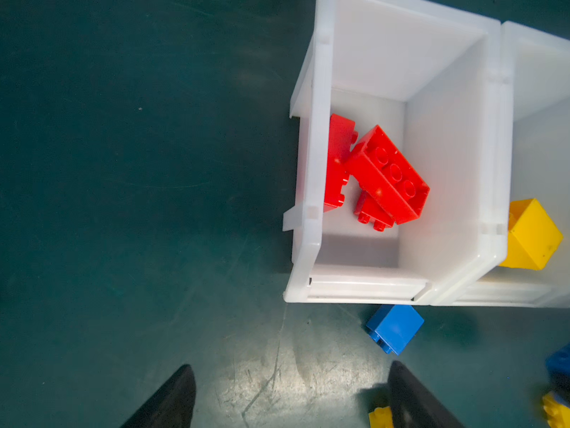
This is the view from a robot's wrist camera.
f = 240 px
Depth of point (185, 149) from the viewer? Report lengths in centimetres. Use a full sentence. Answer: The z-distance from the camera to point (185, 149) is 19.6cm.
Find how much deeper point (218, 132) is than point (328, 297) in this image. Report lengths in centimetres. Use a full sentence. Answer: The front-to-back separation from point (328, 297) back to point (218, 132) is 3.0cm.
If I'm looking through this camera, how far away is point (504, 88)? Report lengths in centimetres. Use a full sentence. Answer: The distance from the camera to point (504, 88) is 15.5cm.
